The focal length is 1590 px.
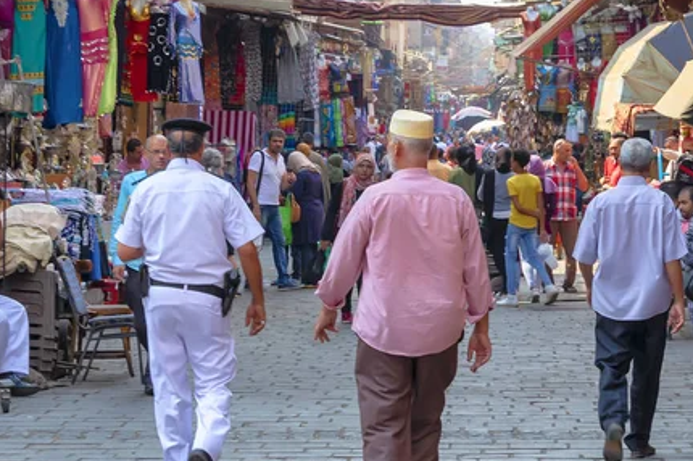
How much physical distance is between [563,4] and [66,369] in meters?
23.6

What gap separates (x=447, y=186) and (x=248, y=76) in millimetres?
21294

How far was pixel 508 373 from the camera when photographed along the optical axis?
11.7m

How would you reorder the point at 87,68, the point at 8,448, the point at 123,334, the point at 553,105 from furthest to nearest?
the point at 553,105 > the point at 87,68 > the point at 123,334 > the point at 8,448

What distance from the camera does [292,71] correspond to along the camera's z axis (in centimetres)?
2884

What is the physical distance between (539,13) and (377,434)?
27.5 metres

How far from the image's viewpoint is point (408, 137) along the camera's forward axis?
6.60 metres

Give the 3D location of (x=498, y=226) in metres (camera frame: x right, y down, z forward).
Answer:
(1.70, -0.04, 17.75)

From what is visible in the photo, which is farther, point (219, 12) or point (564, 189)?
point (219, 12)

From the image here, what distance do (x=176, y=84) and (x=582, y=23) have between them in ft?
35.6

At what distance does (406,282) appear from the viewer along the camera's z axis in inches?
254

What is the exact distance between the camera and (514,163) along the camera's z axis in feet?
56.1

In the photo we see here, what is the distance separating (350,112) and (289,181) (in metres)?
21.2

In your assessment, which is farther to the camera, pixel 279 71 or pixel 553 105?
pixel 553 105

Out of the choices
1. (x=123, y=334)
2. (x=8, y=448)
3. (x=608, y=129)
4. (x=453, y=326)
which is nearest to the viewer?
(x=453, y=326)

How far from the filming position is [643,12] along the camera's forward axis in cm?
2599

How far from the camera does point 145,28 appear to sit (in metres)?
18.4

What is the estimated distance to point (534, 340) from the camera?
1385cm

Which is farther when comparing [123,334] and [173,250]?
[123,334]

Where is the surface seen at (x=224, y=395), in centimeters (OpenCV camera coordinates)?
(-55, 75, 728)

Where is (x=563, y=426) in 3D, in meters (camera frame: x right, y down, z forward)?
(1.26, 1.14, 9.23)

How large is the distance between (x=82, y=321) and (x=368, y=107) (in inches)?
1758

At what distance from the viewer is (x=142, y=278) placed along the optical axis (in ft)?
24.6
